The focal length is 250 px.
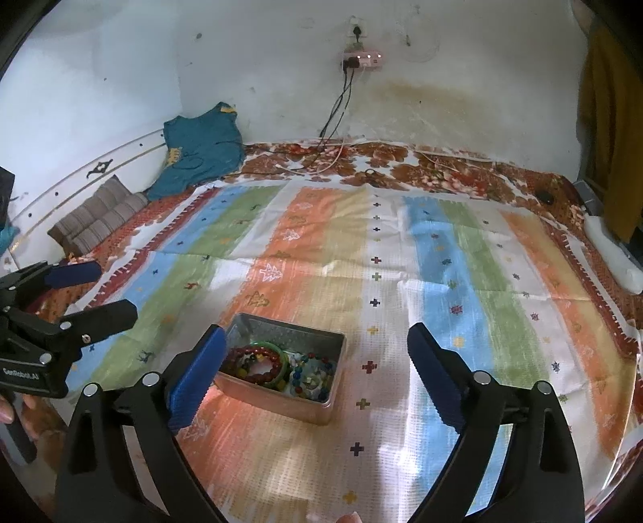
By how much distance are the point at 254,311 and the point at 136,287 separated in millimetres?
292

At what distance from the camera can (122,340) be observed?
307 mm

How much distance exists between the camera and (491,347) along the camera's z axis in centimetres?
29.6

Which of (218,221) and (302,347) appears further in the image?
(218,221)

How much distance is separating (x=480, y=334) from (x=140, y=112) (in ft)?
4.796

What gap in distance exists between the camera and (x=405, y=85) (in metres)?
0.773

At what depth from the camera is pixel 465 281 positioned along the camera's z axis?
399 mm

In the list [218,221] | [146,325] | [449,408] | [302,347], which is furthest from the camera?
[218,221]

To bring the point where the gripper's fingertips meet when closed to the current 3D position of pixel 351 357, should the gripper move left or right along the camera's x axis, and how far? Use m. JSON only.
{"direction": "right", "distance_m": 0.040}

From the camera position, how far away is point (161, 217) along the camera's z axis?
663 mm

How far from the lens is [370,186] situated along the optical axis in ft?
2.445

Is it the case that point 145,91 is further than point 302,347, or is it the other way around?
point 145,91

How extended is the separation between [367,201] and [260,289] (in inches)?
15.54

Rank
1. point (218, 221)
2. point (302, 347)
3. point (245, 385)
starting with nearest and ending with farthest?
point (245, 385)
point (302, 347)
point (218, 221)

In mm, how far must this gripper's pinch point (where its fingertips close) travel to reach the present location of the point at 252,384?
140

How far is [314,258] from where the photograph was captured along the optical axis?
1.562ft

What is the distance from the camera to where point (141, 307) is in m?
0.372

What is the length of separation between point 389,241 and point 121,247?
72.3 cm

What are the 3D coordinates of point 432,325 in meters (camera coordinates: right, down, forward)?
(0.170, 0.095, 0.341)

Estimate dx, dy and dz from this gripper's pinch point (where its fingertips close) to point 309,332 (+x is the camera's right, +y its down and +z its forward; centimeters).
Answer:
(-1.5, 4.5, 15.1)

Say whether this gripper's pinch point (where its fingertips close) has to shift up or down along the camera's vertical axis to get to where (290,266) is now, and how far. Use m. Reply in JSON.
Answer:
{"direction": "up", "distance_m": 0.029}

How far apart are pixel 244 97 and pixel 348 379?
1.229 metres

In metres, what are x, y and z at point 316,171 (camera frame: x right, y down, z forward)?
(-0.015, -0.328, 0.849)

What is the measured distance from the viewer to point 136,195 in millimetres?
720

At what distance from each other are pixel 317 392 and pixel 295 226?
1.285ft

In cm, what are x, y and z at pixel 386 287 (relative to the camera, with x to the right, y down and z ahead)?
(11.0, 4.2, 40.5)

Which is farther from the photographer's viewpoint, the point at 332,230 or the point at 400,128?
the point at 400,128
